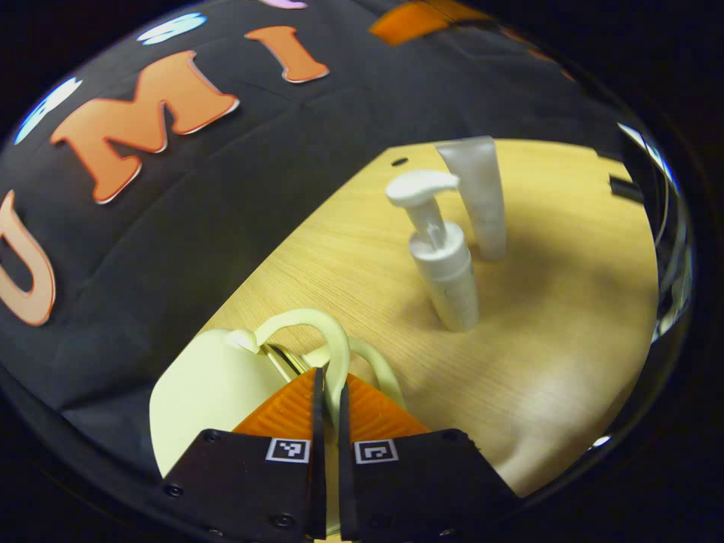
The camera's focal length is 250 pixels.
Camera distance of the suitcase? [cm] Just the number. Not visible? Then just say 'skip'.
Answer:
skip
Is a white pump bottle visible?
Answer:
yes
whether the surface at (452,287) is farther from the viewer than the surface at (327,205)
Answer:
no
